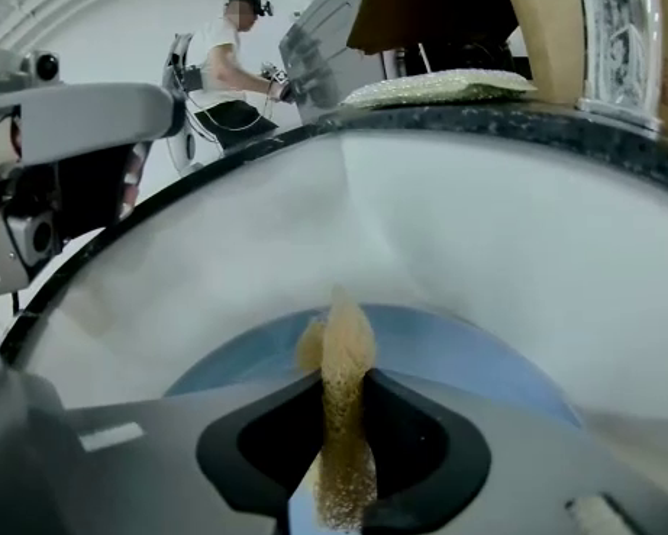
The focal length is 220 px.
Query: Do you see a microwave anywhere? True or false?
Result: False.
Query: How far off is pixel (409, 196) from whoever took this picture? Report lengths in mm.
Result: 153
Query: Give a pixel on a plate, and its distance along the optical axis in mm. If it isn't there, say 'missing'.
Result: (477, 355), 122 millimeters
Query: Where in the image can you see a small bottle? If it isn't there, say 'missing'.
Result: missing
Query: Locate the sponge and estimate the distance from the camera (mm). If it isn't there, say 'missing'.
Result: (344, 393), 94 millimeters
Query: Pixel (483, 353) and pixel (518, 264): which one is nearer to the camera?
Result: pixel (518, 264)
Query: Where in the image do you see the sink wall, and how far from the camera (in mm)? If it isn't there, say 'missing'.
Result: (536, 235), 81 millimeters
